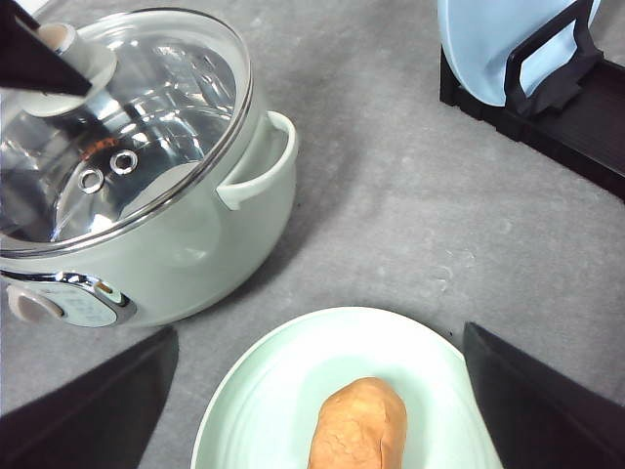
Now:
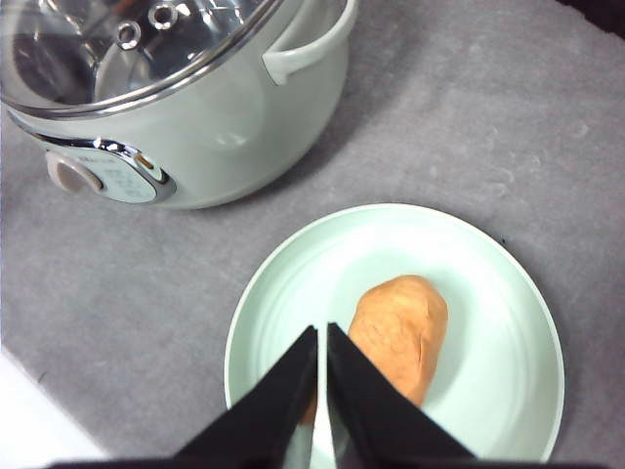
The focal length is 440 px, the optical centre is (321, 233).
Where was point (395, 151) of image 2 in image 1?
[346, 255]
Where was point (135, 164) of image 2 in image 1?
[95, 291]
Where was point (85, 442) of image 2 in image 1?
out of view
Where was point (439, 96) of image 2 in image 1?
[380, 202]
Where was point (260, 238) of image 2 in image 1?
[222, 349]
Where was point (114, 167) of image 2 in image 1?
[75, 297]
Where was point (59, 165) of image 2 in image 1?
[20, 298]
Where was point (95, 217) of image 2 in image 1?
[54, 340]
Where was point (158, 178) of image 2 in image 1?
[118, 301]
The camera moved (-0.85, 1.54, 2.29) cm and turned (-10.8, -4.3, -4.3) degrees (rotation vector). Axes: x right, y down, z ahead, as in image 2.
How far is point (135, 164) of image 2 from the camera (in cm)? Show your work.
In image 1: (95, 291)
Lens distortion: small
Corrected for the turn = (95, 291) rotated by (10.8, 4.3, 4.3) degrees = (135, 192)
Disparity in y = 192 - 164 = 28 px
Pixels from centre = 192 - 233 = -41 px
Depth = (focal length · move down - pixels from centre · move ahead) / disparity = (440 · 1.54 - (-41) · 2.29) / 28 = (677.6 - (-93.89)) / 28 = 771.49 / 28 = 27.6 cm
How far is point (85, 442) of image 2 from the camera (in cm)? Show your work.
In image 1: out of view, so can't triangulate
Depth by eye ≈ 31.3 cm
